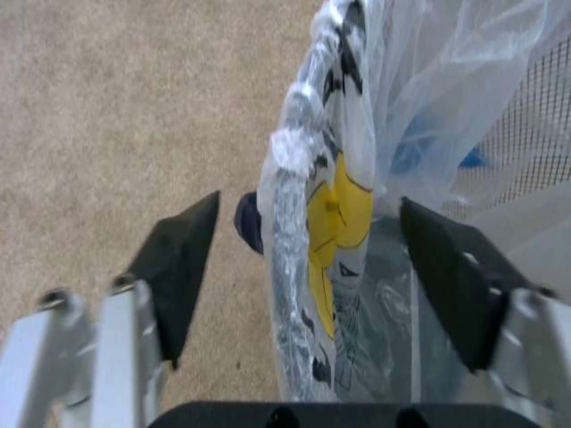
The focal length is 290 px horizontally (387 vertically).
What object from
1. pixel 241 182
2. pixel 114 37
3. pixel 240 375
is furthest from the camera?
pixel 114 37

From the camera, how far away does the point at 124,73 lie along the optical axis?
1.343 ft

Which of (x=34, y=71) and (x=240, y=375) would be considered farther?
(x=34, y=71)

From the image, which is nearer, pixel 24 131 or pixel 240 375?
pixel 240 375

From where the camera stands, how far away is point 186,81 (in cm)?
40.7

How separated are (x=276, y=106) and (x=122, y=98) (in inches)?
8.47

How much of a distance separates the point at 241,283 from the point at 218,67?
23.2 cm

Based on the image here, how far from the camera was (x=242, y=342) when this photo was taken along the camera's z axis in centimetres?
33.6

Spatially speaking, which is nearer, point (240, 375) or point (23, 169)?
point (240, 375)

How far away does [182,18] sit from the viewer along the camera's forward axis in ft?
1.417

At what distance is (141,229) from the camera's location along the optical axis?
36.1 centimetres

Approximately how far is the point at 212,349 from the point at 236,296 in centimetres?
5.2

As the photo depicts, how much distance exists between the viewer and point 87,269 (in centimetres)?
34.7

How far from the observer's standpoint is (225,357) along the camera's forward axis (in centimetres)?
33.2

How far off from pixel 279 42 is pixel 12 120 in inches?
14.90

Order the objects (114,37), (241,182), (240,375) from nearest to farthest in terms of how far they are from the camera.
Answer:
1. (240,375)
2. (241,182)
3. (114,37)

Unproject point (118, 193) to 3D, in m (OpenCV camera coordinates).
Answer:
(-0.217, -0.023, 0.370)

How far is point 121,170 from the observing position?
377mm

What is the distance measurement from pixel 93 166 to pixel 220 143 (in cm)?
16.9

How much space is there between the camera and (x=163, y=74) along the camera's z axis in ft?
1.341

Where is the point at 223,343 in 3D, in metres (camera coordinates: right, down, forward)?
(-0.073, 0.110, 0.335)

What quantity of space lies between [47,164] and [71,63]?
12.1 centimetres

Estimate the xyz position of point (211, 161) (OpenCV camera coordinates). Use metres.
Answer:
(-0.098, -0.054, 0.380)
